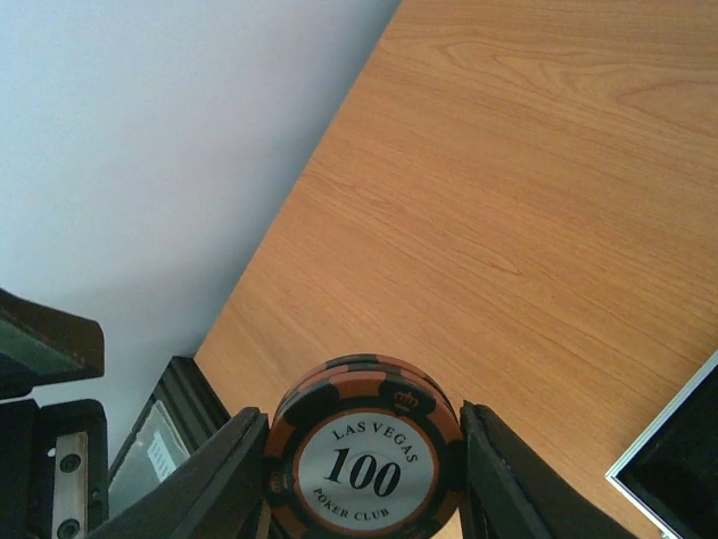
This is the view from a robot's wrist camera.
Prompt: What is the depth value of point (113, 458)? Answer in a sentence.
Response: It's 69.0 cm away.

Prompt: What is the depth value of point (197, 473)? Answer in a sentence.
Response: It's 6.2 cm away.

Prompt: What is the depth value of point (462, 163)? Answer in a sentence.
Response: It's 44.3 cm away.

